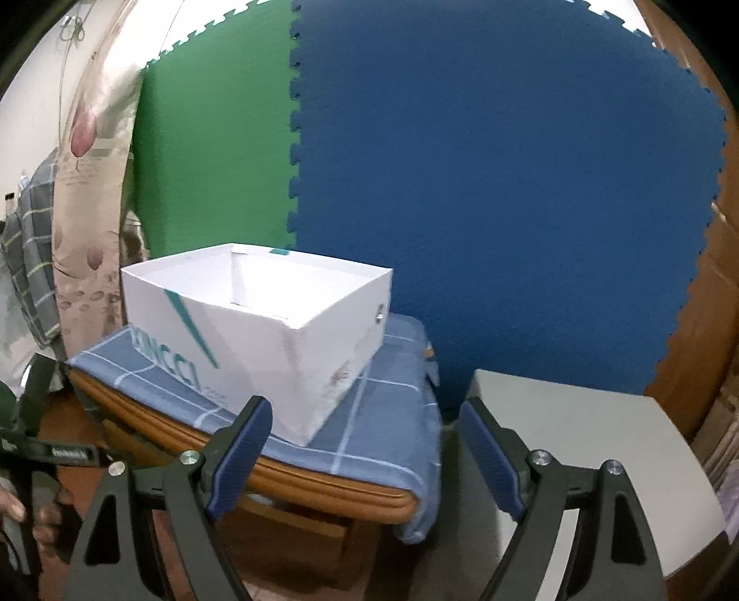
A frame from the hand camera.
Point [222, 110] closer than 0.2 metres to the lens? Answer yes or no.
No.

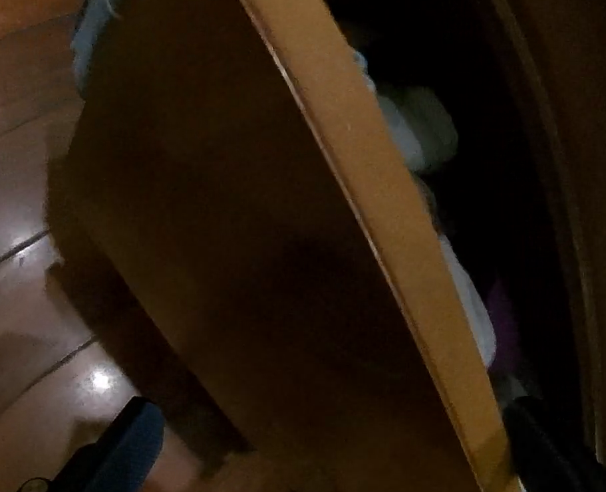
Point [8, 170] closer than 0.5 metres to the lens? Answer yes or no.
Yes.

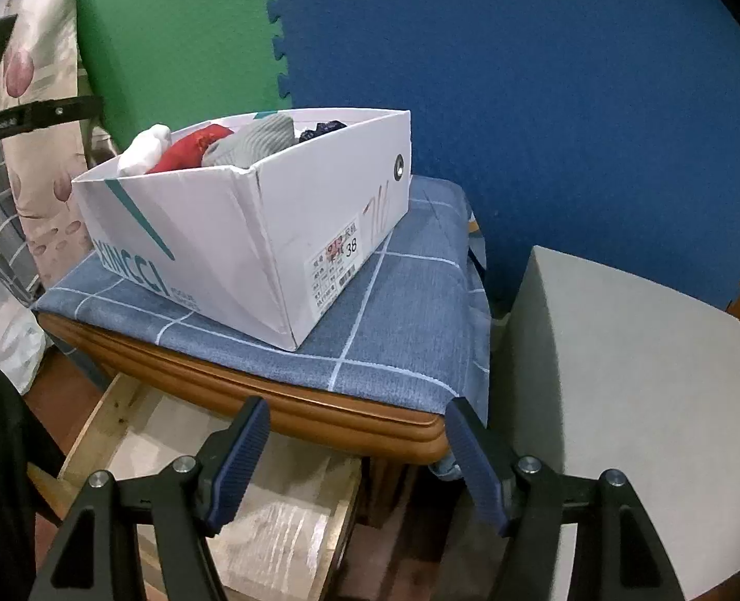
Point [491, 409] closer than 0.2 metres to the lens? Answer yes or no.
No.

